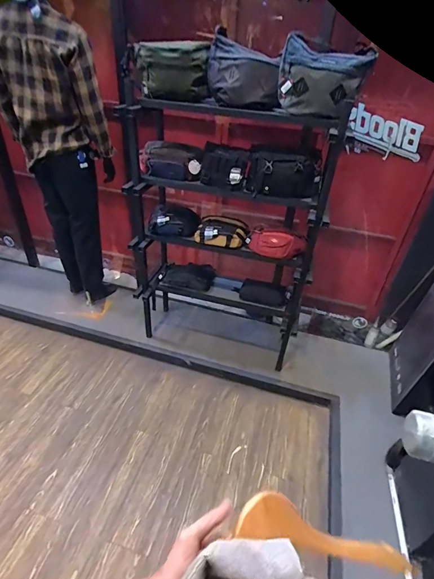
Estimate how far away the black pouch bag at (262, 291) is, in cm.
181.2
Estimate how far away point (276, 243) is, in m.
1.528
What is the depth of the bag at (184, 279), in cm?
188.8
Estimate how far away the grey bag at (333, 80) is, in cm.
115.6
